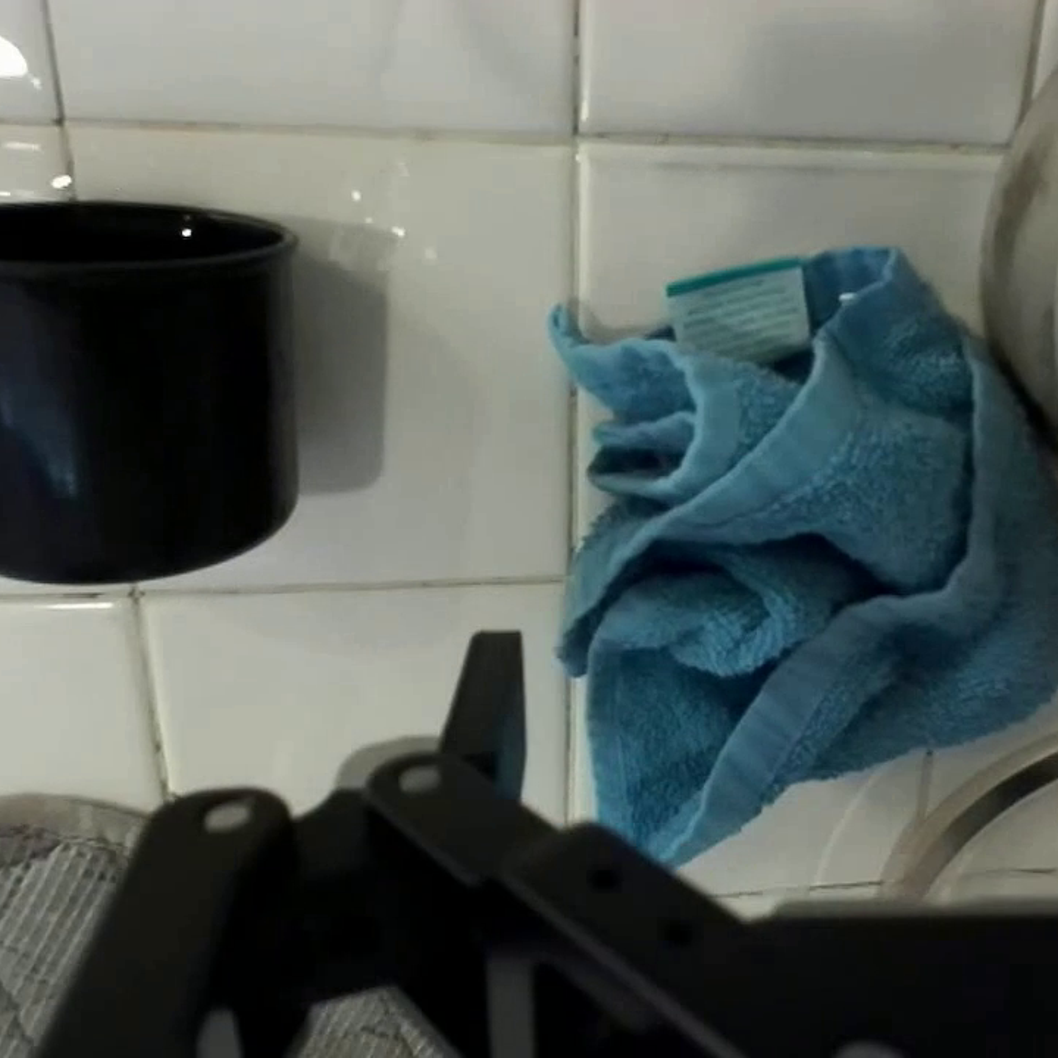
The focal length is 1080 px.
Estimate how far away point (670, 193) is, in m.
0.26
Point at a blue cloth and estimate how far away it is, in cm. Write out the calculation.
Pixel: (835, 592)
Edge pixels: (568, 598), (1050, 478)
Size in pixels = sqrt((1050 - 568)^2 + (598 - 478)^2) = 497 px
Actual size: about 11.9 cm
Depth = focal length * actual size / size in pixels = 1080 * 11.9 / 497 = 25.9 cm
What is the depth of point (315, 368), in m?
0.26
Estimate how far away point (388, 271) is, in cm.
25.4
